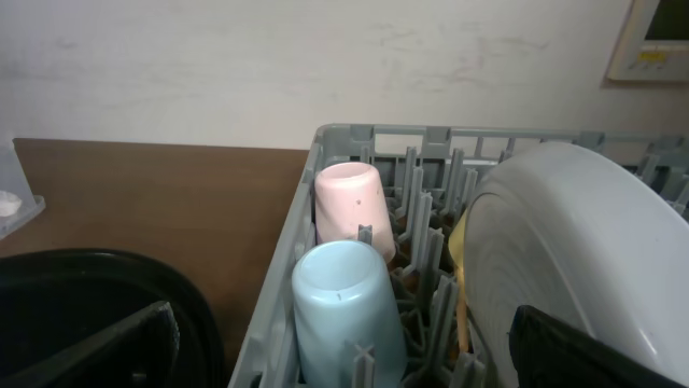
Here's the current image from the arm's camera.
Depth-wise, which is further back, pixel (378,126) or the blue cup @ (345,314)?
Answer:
pixel (378,126)
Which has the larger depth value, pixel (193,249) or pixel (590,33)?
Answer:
pixel (590,33)
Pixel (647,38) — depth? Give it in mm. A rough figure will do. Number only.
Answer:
488
